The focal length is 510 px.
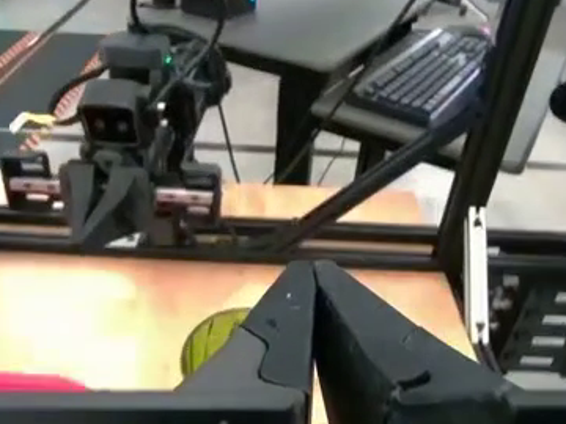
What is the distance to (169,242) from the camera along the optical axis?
0.634m

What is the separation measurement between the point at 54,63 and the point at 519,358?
317.5cm

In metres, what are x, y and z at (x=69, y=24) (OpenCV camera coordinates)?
(-1.583, -1.394, 3.668)

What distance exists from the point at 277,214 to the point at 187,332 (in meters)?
0.233

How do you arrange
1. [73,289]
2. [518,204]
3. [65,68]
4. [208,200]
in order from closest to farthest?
[208,200], [73,289], [518,204], [65,68]

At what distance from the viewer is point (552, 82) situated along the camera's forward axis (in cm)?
97.5

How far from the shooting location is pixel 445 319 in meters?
0.599

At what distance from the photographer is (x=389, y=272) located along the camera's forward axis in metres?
0.653

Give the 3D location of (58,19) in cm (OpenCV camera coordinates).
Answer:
(-167.6, -143.9, 368.7)

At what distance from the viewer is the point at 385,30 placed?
99.7 centimetres

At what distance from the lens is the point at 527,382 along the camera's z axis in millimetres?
760

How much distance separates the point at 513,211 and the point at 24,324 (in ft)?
7.171

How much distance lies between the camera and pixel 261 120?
270.7cm

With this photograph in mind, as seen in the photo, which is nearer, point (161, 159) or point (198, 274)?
point (161, 159)

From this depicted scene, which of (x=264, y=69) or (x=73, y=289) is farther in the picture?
(x=264, y=69)

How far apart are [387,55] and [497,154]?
508 mm

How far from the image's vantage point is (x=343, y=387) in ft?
0.263

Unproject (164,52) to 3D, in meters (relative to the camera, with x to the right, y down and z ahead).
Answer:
(-0.104, -0.140, 0.439)

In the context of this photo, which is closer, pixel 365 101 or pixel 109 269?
pixel 109 269

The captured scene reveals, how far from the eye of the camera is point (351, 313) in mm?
79

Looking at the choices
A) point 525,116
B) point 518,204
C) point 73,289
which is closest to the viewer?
point 73,289

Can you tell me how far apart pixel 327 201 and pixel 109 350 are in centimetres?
29.3

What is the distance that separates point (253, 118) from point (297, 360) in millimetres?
2708
